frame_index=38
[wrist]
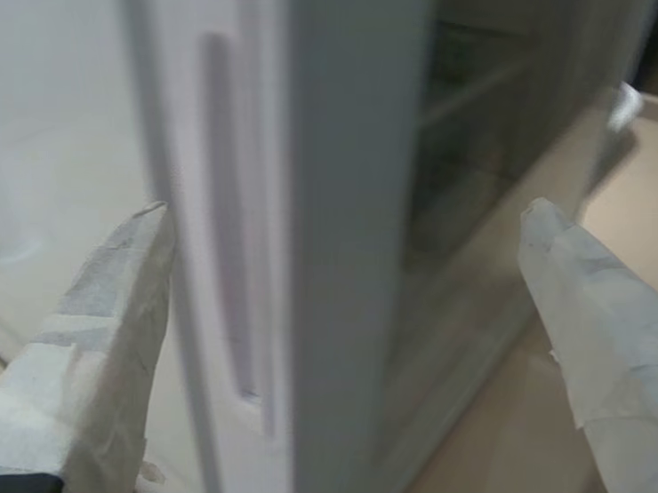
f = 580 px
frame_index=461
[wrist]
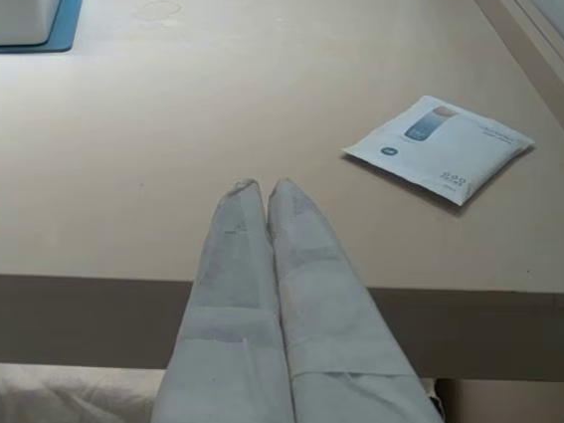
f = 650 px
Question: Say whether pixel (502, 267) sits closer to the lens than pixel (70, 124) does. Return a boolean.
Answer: true

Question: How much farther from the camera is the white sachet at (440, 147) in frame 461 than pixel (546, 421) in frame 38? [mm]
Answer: 110 millimetres

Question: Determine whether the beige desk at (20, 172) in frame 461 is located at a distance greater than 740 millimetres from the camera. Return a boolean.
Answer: false

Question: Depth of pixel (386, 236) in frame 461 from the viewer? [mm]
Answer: ~449 millimetres

